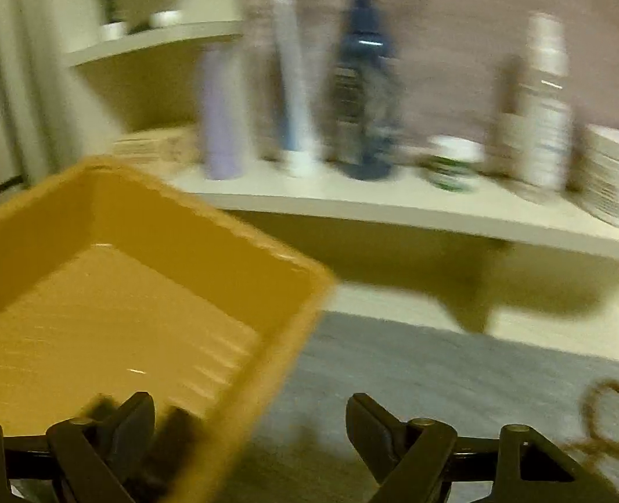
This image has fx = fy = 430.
Input: Checking: how far is the point at x=411, y=357 from my camera right now? (Unit: centimeters)
Output: approx. 28.0 cm
Input: Let me check the distance from the point at x=582, y=316 to the point at x=411, y=357. (Unit: centimeters)
Output: approx. 16.7 cm
Input: Find the depth of the point at x=582, y=316. (Unit: centimeters)
Output: approx. 31.3 cm
Input: farther from camera: the point at x=349, y=457 or the point at x=262, y=191?
Output: the point at x=262, y=191
Input: how far between the point at x=262, y=191 and the point at x=451, y=128
(Unit: centimeters)
Output: approx. 14.9 cm
Input: depth of the point at x=451, y=128
(Unit: centimeters)
Output: approx. 30.7 cm
Input: What is the distance between the camera and the point at x=129, y=25? (Unit: centimeters)
Output: approx. 35.6 cm
Input: If I'm looking through this camera, how far away is the point at x=550, y=111? (Unit: centimeters)
Output: approx. 24.0 cm
